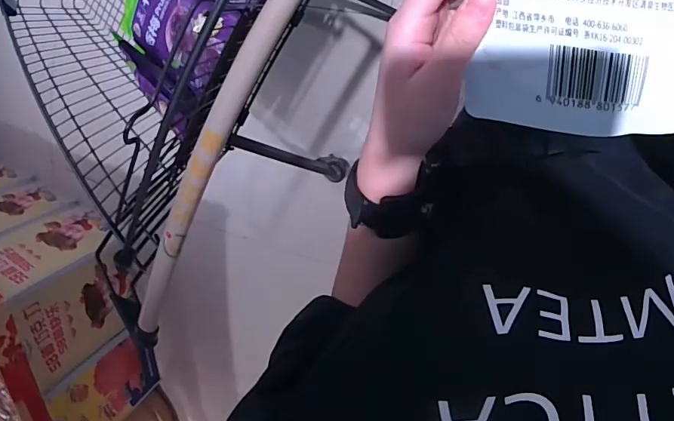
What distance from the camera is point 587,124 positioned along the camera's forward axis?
0.667 feet

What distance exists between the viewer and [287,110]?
4.697ft

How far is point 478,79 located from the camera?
22.1 centimetres

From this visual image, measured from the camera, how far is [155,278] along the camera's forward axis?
20.16 inches

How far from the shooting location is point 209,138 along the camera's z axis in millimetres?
430

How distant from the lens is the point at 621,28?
0.538 feet

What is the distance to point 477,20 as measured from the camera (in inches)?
7.50

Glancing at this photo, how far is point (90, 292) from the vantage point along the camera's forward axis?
1513 mm

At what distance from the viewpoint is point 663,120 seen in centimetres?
18.9
